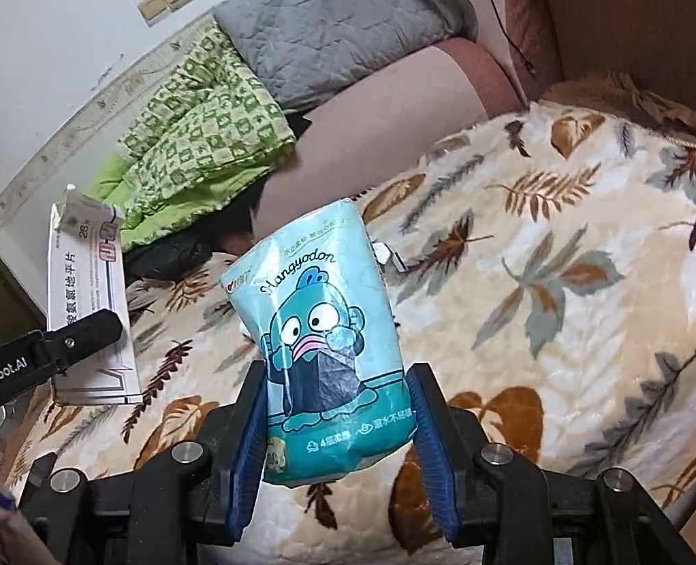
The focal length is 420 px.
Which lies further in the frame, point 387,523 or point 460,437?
point 387,523

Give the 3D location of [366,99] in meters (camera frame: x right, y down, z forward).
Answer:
(0.043, -0.418, 0.890)

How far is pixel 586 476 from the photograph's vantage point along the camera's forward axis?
27.7cm

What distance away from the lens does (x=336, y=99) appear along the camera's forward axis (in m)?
0.920

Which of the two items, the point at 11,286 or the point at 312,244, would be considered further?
the point at 11,286

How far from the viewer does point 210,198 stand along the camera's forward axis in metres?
0.905

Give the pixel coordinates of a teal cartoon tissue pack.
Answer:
(329, 353)

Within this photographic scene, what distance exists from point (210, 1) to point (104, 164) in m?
0.555

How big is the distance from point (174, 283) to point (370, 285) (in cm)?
90.1

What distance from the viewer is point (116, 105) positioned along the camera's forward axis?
1.037 metres

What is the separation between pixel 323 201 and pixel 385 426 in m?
0.837

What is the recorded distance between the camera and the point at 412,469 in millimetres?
306

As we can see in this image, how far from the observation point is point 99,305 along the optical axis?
201 mm

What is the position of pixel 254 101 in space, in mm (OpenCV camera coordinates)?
(-206, -400, 847)

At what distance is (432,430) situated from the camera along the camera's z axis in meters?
0.091

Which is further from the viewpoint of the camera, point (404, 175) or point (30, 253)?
point (30, 253)

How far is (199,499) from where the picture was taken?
0.069m

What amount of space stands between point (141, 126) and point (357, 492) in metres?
1.053
